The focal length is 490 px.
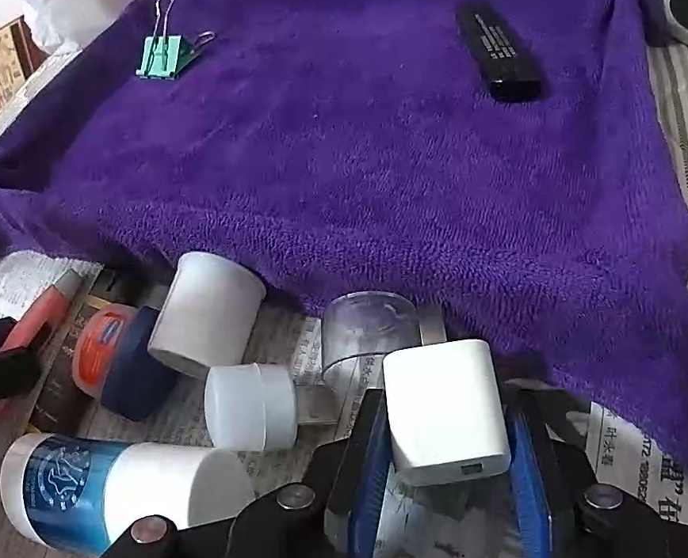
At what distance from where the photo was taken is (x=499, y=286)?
10.3 centimetres

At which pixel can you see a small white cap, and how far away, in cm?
(250, 405), 11.8 cm

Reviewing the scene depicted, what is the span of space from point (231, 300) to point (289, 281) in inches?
0.73

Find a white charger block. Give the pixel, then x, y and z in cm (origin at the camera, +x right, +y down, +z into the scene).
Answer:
(448, 411), at (2.2, 3.0, 10.3)

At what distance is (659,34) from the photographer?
0.618 feet

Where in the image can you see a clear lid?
[372, 332]

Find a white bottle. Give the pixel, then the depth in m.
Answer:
[210,313], 0.134 m

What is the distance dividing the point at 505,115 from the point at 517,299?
105 millimetres

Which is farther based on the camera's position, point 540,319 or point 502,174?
point 502,174

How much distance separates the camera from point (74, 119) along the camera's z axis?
268 mm

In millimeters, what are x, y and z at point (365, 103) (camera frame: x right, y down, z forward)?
(7, -76, 202)

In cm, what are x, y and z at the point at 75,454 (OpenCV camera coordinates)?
(-7.5, 4.5, 11.1)

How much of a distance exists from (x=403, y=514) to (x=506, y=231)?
90 mm

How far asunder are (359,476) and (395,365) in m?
0.04

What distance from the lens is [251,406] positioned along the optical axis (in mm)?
118

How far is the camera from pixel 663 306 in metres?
0.09

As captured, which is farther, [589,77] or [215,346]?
[589,77]

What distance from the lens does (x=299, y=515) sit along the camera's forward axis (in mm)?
74

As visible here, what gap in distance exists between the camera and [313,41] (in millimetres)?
248

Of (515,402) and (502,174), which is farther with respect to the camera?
(502,174)

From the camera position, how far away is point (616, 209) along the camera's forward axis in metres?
0.11
